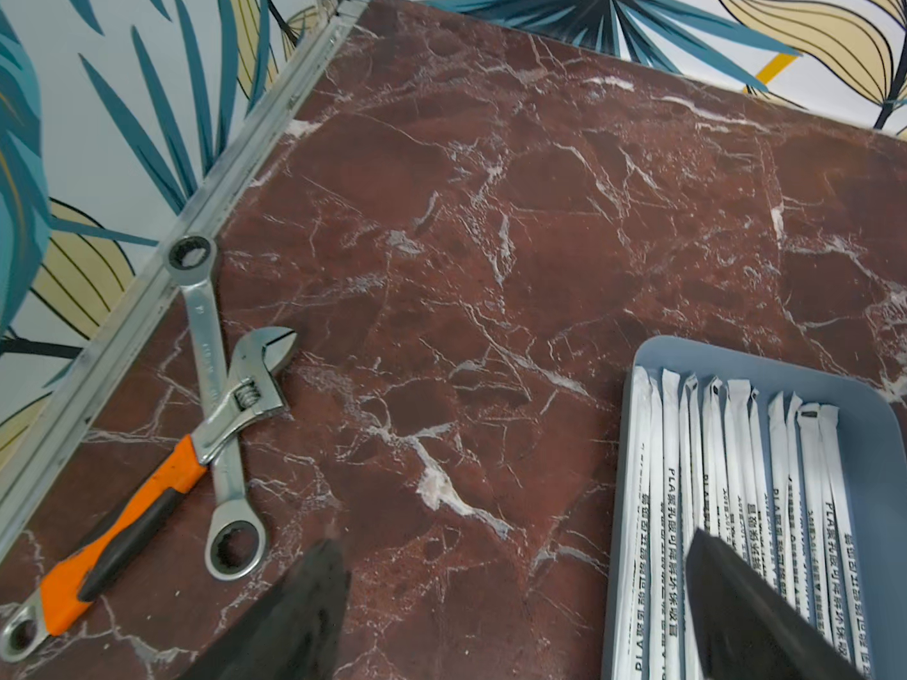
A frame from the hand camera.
To be in line with the orange handle near x=122, y=528, the fingertips should slide 222 mm to the left.
Along where the gripper points, the separation between its tips and the orange handle near x=122, y=528 is 102 mm.
